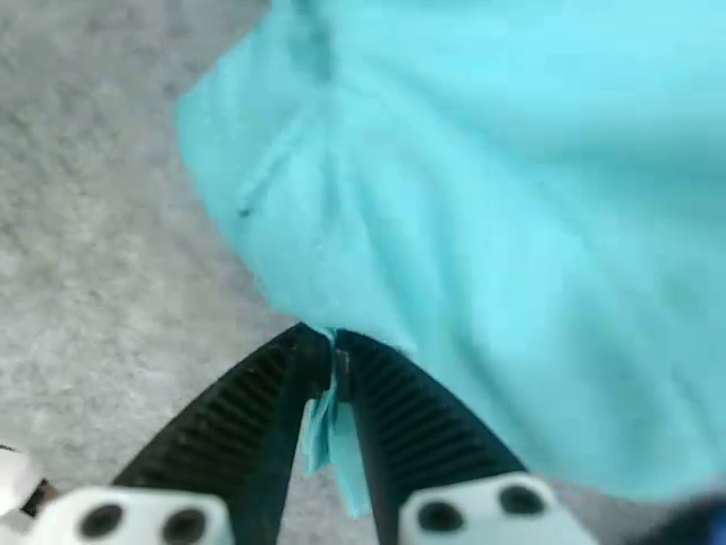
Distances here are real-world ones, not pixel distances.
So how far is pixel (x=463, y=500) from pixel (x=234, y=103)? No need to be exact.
Estimated: 3 inches.
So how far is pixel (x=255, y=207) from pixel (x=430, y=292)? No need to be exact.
Estimated: 2 inches.
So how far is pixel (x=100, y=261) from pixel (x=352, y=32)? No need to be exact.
Estimated: 3 inches.
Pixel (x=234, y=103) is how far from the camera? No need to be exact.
Estimated at 4 inches.
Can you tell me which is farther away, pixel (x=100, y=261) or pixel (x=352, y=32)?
It would be pixel (x=100, y=261).
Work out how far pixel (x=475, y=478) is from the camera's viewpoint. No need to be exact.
Roughly 3 inches from the viewpoint.
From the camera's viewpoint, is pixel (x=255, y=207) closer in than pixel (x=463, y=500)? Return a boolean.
false
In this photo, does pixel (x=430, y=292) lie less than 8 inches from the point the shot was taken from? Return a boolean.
true
